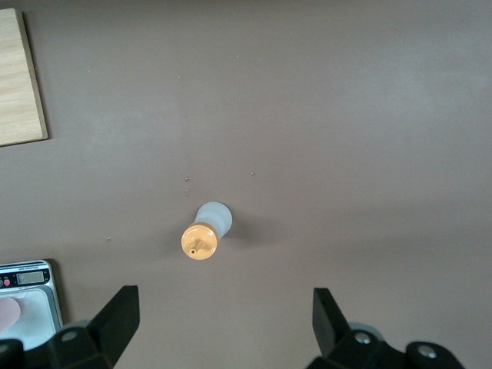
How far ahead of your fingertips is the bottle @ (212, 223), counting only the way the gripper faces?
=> Close to 31.0 centimetres.
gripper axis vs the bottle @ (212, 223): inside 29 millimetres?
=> Nope.
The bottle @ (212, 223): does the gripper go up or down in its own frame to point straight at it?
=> Move the gripper down.
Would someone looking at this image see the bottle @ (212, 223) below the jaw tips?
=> Nope.
